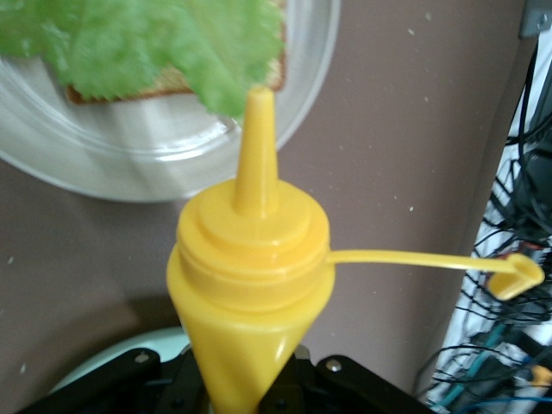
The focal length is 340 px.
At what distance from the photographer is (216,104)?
181 mm

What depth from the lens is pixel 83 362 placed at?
247 mm

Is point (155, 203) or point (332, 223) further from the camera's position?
point (332, 223)

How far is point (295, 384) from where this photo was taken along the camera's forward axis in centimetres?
10.7

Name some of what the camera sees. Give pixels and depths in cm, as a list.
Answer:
- lettuce (156,42): 15.5 cm
- bottle (248,285): 8.4 cm

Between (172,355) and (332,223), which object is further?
(332,223)

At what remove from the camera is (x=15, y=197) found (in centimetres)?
18.2

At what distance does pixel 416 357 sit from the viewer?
0.578 metres

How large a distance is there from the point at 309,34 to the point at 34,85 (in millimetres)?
149

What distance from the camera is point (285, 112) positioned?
0.216 meters

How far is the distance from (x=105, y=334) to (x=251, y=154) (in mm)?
233

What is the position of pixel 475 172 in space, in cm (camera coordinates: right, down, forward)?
(24.0, -4.4, 40.2)

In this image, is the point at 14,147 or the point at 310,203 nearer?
the point at 310,203

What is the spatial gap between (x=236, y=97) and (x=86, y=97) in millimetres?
75

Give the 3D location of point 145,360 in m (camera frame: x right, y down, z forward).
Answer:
(-0.048, 0.055, 0.120)

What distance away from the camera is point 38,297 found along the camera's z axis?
212 mm

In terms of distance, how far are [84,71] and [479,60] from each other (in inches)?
13.21

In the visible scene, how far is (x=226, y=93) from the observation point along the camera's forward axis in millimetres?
182
